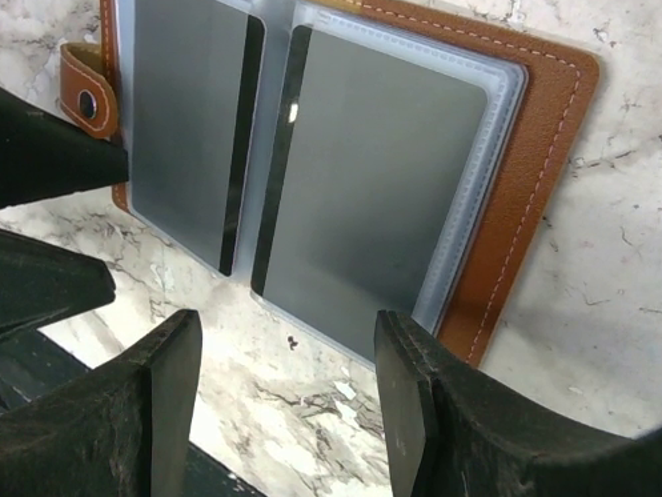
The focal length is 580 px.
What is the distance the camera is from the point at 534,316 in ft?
0.498

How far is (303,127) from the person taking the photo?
156mm

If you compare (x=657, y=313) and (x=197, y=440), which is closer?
(x=657, y=313)

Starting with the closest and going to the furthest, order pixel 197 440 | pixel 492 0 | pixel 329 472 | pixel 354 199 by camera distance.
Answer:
pixel 492 0, pixel 354 199, pixel 329 472, pixel 197 440

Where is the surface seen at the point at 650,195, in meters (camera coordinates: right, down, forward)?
(0.069, -0.012, 0.126)

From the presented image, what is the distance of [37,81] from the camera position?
0.786 feet

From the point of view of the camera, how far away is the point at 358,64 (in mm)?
141

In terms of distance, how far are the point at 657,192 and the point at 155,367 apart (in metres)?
0.109

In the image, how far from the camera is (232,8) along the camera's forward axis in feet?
0.505

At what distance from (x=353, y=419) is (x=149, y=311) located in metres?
0.107

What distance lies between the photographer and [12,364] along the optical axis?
36.8cm

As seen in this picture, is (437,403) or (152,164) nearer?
(437,403)

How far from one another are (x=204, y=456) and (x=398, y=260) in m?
0.176

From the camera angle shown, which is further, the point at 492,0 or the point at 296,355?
the point at 296,355

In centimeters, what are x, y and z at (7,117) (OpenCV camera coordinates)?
(-10.9, -4.4, 19.0)

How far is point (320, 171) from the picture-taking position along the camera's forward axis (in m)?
0.157

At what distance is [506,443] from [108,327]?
255mm

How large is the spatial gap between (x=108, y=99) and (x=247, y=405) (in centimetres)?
13.1

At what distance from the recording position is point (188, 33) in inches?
6.57

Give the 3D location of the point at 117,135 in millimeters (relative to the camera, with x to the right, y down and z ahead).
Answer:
(-78, -41, 208)

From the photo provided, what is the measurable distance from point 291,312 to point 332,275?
0.023 meters

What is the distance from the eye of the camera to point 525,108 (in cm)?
12.8

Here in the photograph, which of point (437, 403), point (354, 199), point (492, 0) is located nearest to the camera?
point (437, 403)
